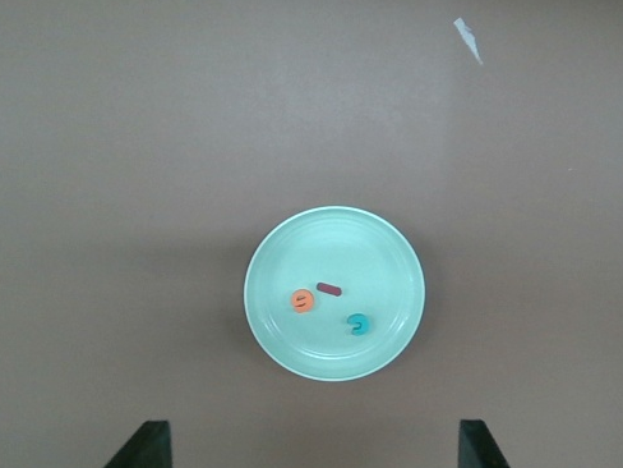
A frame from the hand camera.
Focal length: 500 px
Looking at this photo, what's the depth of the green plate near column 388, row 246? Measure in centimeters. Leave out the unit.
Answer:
54.6
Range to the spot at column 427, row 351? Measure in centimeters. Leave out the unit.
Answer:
57.6
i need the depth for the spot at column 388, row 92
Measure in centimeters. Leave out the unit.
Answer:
53.5
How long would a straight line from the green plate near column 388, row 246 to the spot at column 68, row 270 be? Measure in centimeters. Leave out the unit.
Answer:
35.4
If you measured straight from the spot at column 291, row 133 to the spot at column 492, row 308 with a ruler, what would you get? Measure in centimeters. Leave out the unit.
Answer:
30.7
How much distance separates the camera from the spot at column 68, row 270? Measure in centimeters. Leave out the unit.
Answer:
56.1
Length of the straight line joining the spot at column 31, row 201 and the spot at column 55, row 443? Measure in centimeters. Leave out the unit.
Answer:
28.0
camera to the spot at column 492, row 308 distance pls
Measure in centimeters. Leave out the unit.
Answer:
57.0
